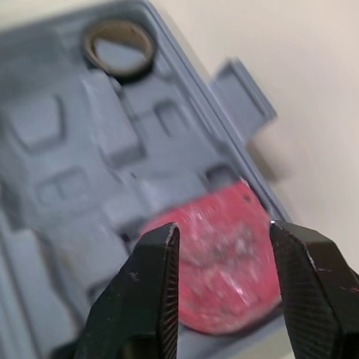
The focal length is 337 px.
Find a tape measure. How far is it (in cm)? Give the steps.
Pixel: (217, 265)
Edge pixels: (192, 199), (250, 325)
Span in the image = √((250 - 192)² + (325 - 199)²) = 139 px
True span ≈ 5.9 cm
Depth = focal length × true span / span in the image = 337 × 5.9 / 139 = 14.3 cm
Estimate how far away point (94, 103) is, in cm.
17.7
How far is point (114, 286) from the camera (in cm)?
6.8
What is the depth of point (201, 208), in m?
0.152
